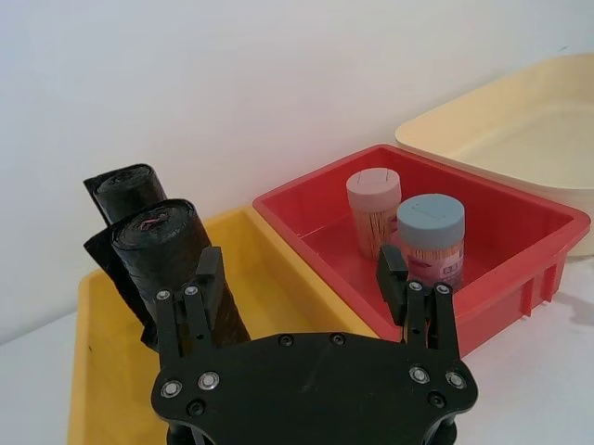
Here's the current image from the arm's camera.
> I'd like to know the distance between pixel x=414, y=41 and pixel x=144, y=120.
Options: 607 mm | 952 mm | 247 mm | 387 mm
387 mm
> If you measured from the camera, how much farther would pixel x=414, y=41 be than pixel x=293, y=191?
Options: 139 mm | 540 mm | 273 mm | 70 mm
70 mm
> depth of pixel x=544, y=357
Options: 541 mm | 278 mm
278 mm
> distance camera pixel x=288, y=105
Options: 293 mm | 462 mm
462 mm
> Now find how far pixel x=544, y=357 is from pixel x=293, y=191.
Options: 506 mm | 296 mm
296 mm
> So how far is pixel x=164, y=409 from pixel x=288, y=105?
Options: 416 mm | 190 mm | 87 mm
416 mm
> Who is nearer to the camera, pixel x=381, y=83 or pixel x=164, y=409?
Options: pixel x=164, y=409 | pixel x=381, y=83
pixel x=164, y=409
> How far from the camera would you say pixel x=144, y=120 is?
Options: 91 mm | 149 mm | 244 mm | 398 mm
398 mm
